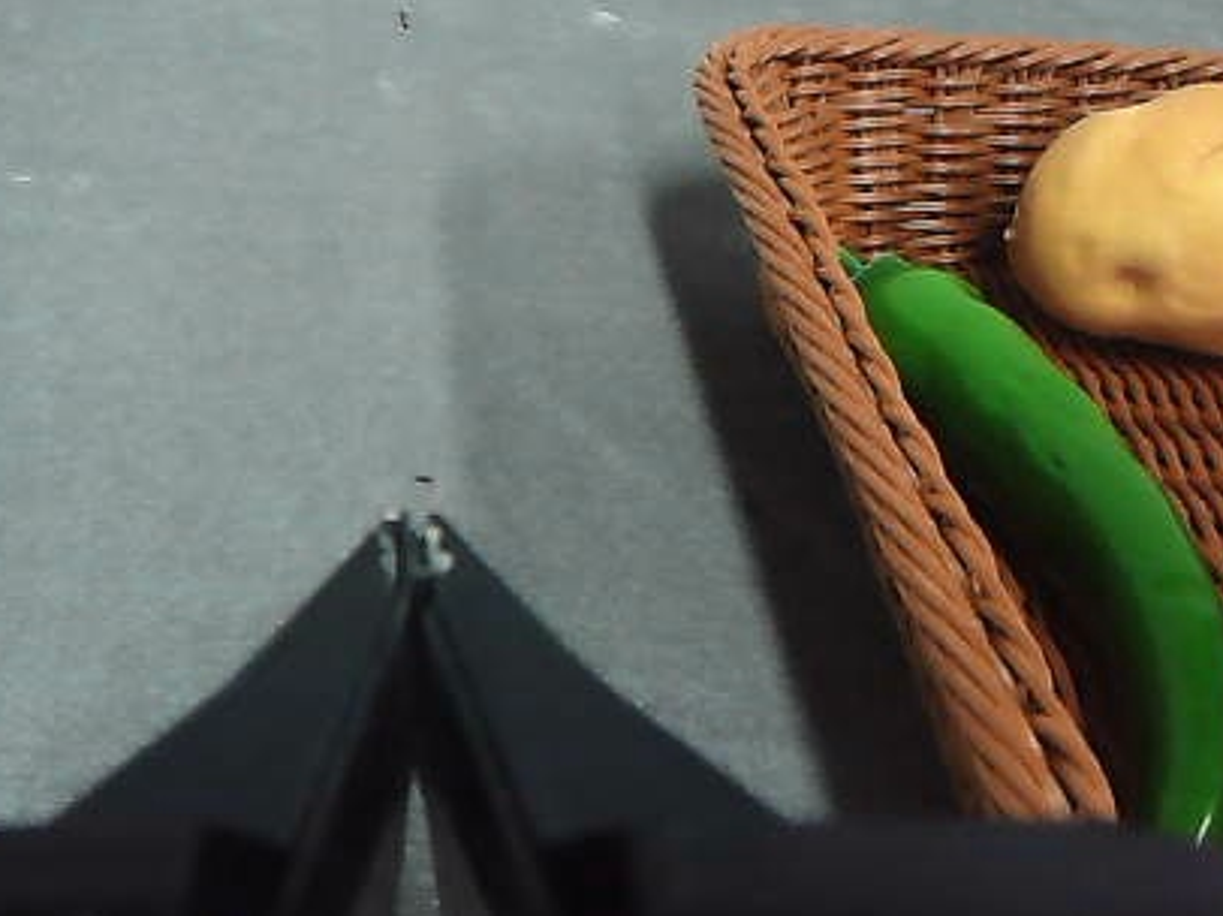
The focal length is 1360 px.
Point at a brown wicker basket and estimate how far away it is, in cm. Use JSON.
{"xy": [863, 140], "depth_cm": 36.9}
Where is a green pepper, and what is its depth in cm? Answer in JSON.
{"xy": [1085, 522], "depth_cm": 25.2}
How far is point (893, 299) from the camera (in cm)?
30.2
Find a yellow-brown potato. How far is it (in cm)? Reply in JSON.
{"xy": [1185, 221], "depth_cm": 30.6}
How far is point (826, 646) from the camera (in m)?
0.27
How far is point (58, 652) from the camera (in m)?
0.26
